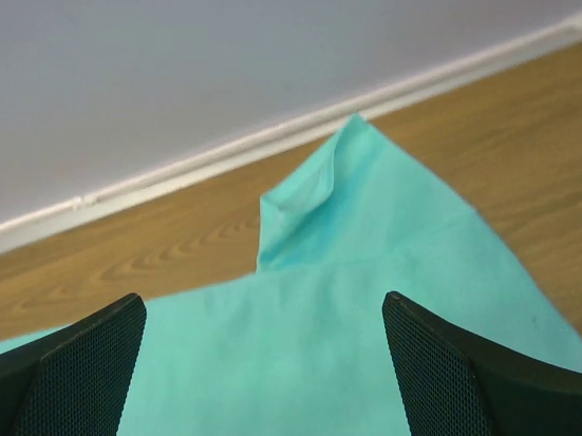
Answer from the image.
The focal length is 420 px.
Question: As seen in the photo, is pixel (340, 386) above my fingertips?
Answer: no

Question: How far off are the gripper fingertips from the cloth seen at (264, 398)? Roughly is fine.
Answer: 0.21 meters

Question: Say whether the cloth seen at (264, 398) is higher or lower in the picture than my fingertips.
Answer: lower

